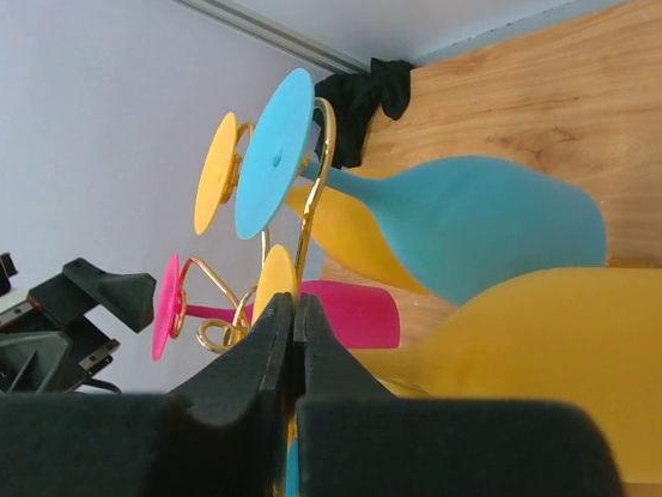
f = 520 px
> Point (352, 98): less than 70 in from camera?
Yes.
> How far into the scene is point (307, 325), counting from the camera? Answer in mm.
Point (307, 325) appears at a camera distance of 113 mm.
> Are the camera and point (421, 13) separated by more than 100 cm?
No.
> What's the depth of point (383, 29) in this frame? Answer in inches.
The camera is separated from point (383, 29) by 30.7 in.
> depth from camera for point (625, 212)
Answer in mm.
Point (625, 212) has a depth from the camera of 446 mm.
